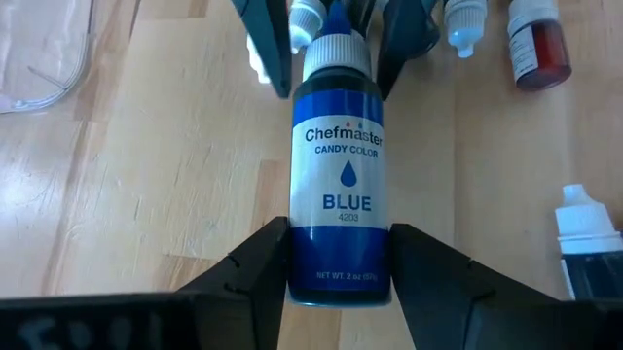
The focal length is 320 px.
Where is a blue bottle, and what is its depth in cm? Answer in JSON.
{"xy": [339, 185], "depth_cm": 9.7}
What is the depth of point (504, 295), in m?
0.06
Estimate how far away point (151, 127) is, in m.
0.17
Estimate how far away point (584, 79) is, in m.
0.16
